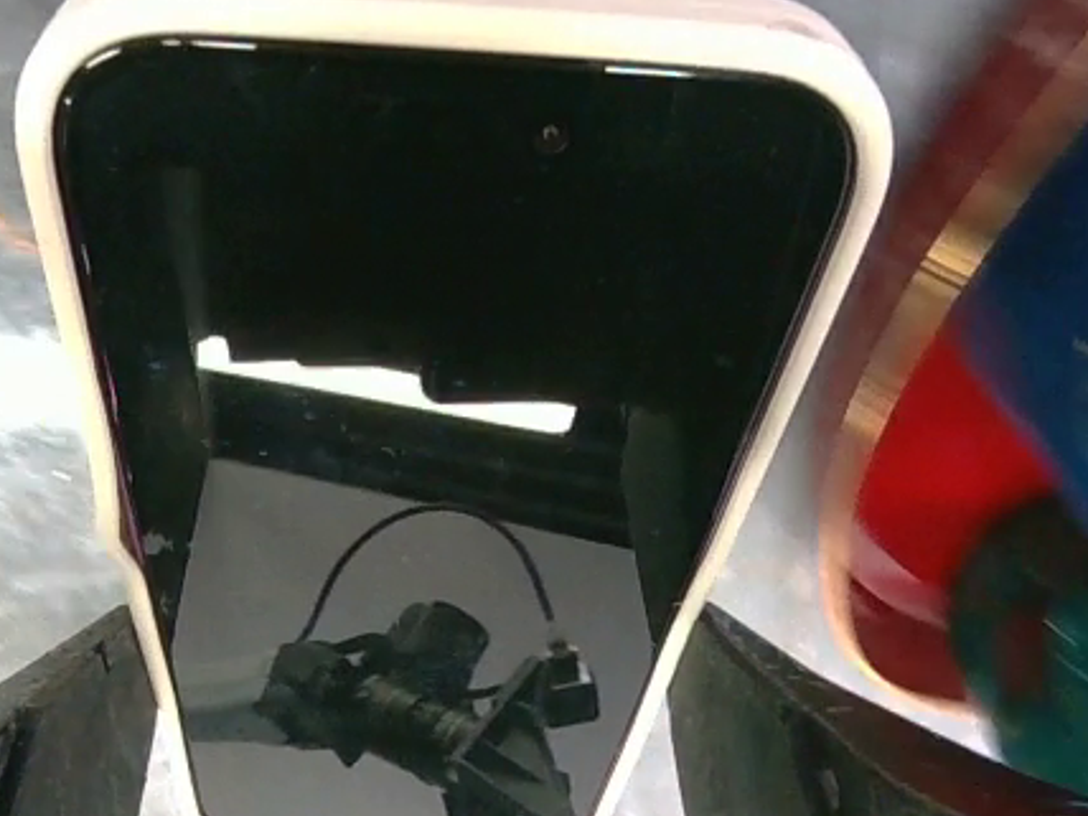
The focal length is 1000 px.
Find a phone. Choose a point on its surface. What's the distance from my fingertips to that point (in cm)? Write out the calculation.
Where the fingertips would meet: pixel (415, 626), depth ≈ 14.9 cm
Phone: pixel (448, 270), depth ≈ 9.2 cm
Forward = object depth − fingertip depth = 9.2 − 14.9 = -5.7 cm
Right of the fingertips ≈ 0.4 cm
Down from the fingertips ≈ -4.0 cm
Straight-line distance = √(forward² + right² + down²) = √((-5.7)² + 0.4² + (-4.0)²) = 7.0 cm
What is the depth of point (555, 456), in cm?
11.1
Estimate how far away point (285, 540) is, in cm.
12.0
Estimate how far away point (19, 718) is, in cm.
9.9
